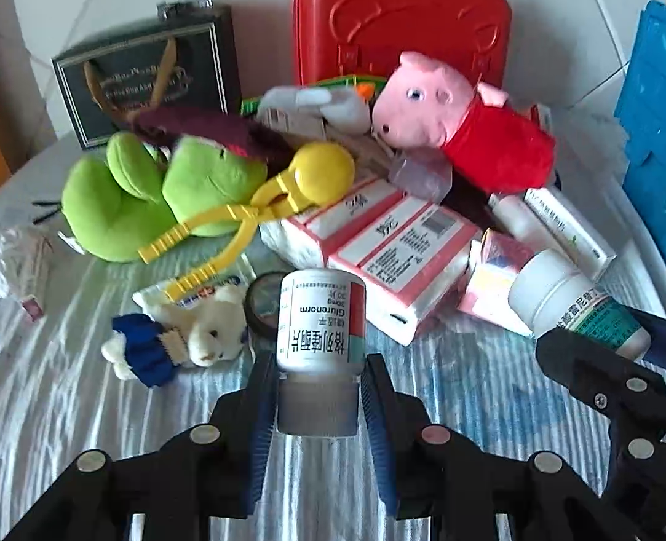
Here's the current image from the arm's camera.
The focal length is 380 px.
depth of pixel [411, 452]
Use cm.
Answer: About 7.7 centimeters
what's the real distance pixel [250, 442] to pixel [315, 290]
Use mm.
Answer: About 48 millimeters
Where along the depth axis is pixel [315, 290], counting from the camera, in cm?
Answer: About 11.0 centimeters
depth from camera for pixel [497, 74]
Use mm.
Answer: About 444 millimeters
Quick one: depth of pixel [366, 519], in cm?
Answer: About 20.1 centimeters
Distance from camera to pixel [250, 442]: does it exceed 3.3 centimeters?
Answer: Yes
